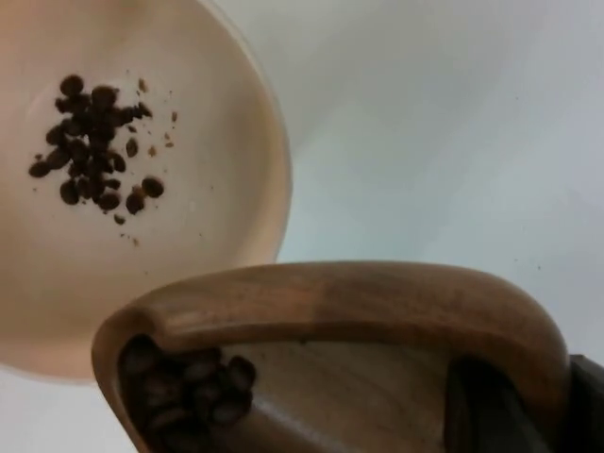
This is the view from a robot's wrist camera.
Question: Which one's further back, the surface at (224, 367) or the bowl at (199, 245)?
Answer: bowl at (199, 245)

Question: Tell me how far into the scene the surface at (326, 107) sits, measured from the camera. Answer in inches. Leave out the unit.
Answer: 11.6

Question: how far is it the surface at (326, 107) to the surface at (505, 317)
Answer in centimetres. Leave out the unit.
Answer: 20.7

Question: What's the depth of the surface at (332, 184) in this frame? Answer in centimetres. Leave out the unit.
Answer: 30.1

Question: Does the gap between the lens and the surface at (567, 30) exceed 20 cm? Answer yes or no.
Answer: yes

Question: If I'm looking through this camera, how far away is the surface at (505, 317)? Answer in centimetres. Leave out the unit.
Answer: 10.7

